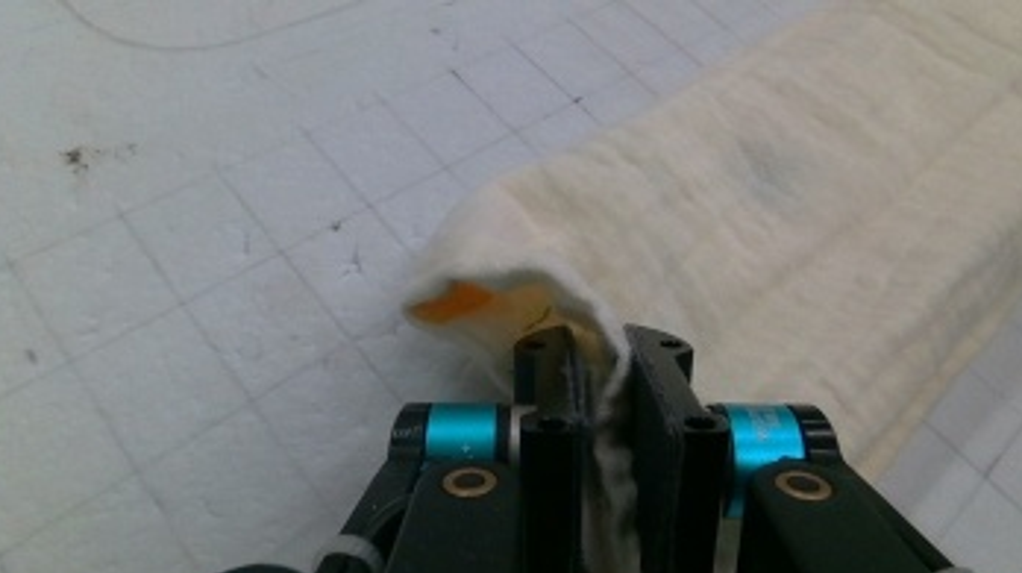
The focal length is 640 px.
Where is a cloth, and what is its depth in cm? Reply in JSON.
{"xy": [817, 215], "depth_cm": 14.9}
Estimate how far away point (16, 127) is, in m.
0.13
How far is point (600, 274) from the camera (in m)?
0.11
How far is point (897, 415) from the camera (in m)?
0.13
